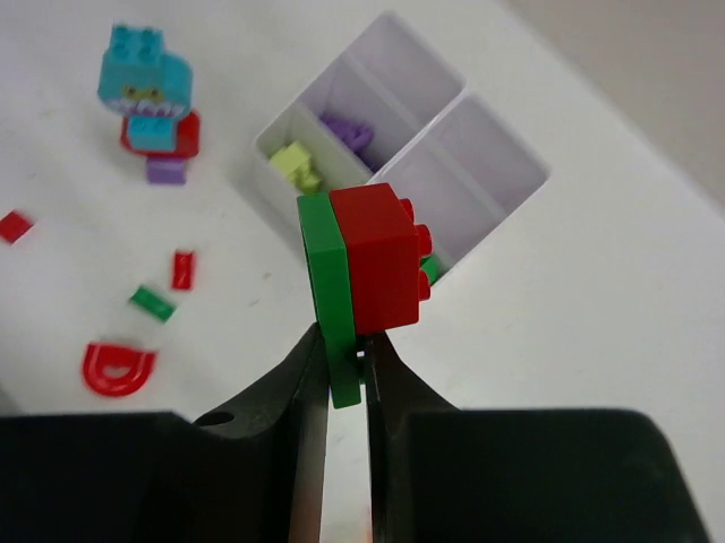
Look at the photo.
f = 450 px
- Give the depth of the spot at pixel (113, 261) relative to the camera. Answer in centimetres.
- 38.0 cm
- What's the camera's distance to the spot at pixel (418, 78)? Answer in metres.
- 0.383 m
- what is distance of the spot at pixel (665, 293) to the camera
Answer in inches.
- 19.9 in
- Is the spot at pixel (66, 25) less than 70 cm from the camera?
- yes
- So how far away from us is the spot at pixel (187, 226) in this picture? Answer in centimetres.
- 40.4 cm
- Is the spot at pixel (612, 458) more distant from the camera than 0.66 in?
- yes
